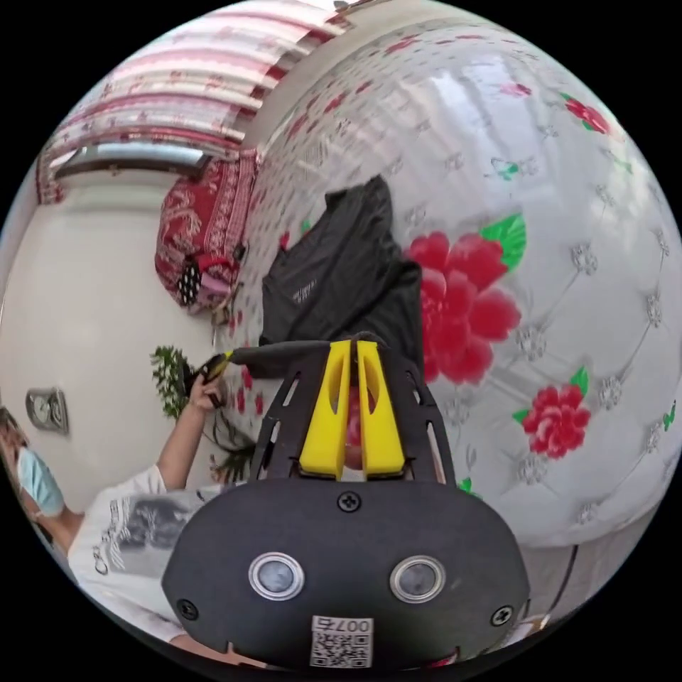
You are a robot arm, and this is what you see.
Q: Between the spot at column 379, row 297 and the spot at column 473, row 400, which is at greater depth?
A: spot at column 379, row 297
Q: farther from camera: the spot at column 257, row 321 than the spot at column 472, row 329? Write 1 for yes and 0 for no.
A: 1
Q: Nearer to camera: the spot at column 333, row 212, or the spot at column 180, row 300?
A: spot at column 333, row 212
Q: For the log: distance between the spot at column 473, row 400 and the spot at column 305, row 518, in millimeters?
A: 246
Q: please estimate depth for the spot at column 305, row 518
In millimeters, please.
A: 41
